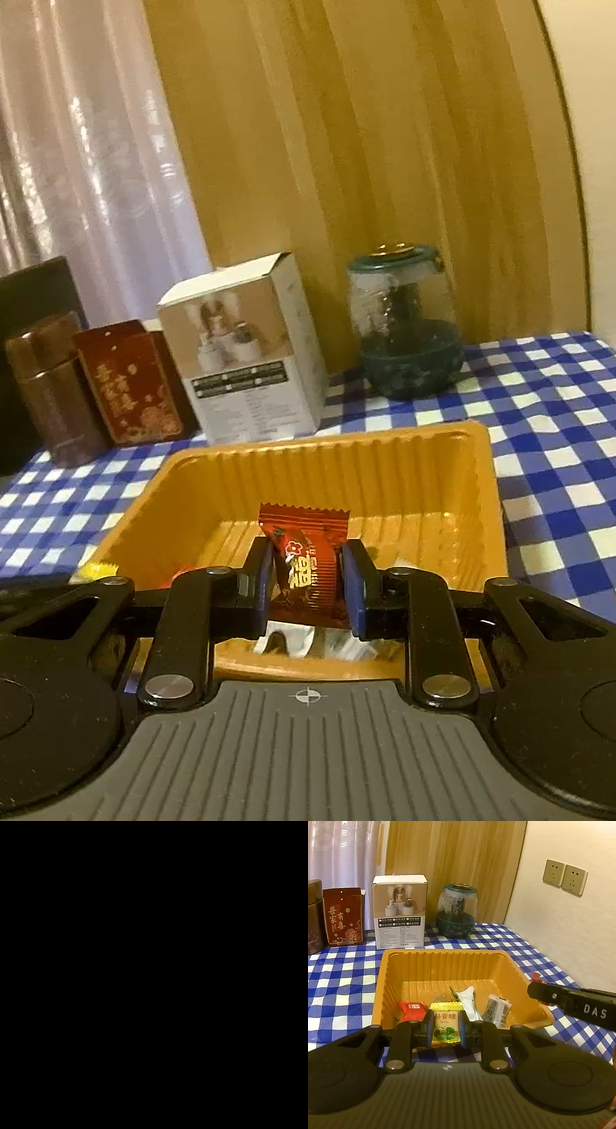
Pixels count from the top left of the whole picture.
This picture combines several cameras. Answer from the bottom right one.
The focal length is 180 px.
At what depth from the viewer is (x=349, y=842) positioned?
0.776 meters

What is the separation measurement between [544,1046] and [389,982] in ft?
0.860

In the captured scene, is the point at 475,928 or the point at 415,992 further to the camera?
the point at 475,928

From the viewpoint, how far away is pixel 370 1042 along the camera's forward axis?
0.071 m

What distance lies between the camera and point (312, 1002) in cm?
24.5

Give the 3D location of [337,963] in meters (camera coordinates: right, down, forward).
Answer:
(-0.299, -0.027, 0.351)

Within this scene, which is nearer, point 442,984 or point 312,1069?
point 312,1069

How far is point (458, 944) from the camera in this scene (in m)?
0.528

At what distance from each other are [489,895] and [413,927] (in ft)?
1.198

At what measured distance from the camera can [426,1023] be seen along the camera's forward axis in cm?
10.7

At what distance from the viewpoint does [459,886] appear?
47.2cm

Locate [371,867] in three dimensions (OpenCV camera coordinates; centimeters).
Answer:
(-63.4, -77.6, 97.8)

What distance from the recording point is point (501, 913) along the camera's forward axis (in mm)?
721

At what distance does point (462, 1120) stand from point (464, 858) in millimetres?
637

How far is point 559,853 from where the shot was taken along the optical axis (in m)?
0.423

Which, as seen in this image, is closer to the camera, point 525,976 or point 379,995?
point 379,995

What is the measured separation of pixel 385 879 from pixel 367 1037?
0.417 m

